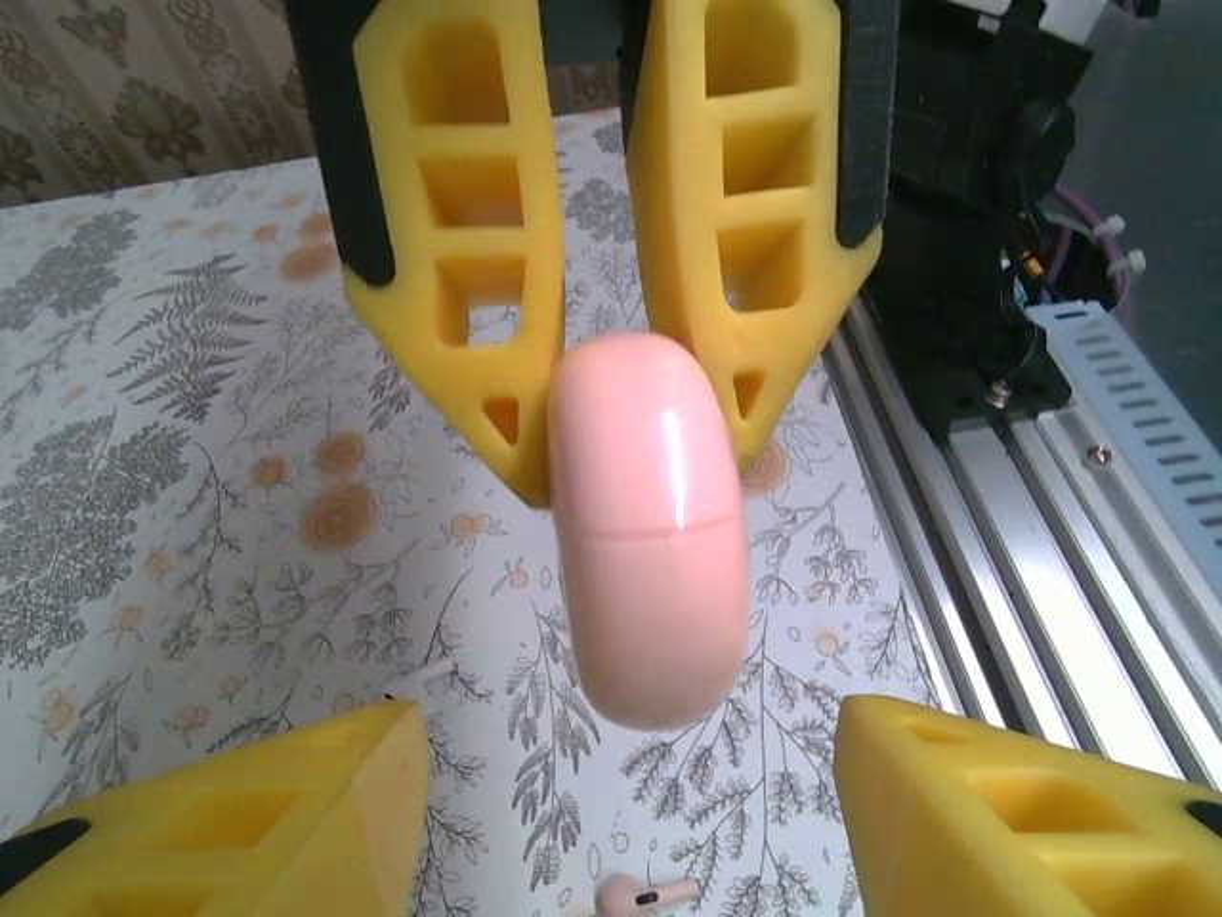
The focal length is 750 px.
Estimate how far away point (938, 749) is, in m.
0.07
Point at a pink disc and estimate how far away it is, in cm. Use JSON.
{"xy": [648, 556], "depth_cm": 7.3}
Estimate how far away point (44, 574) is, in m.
0.37
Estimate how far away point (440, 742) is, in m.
0.30
